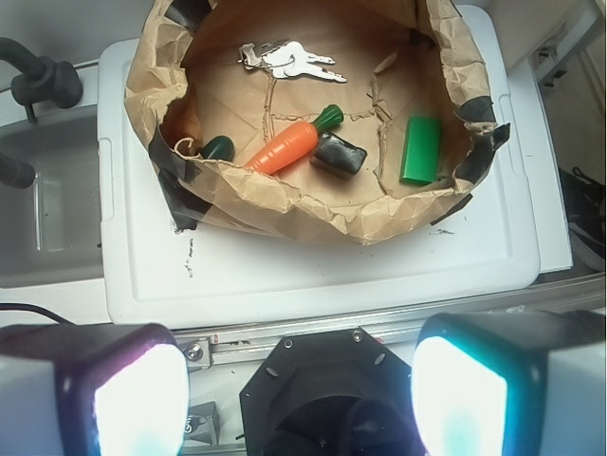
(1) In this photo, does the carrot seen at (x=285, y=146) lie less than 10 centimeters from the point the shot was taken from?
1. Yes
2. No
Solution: 2. No
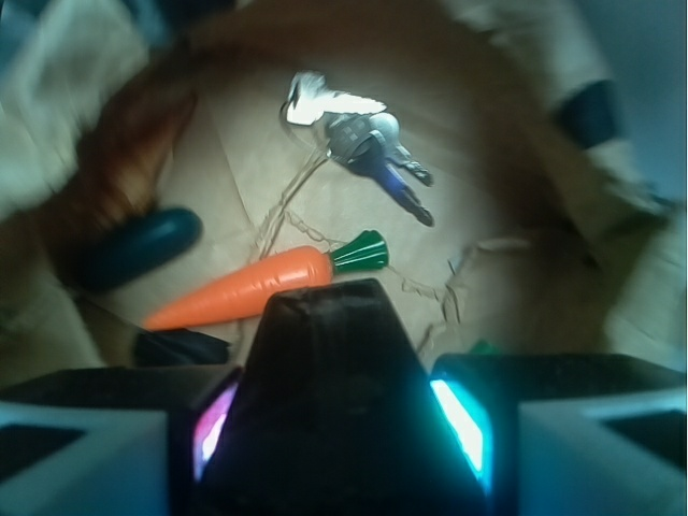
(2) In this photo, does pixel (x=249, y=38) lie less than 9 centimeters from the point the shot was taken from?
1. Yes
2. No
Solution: 2. No
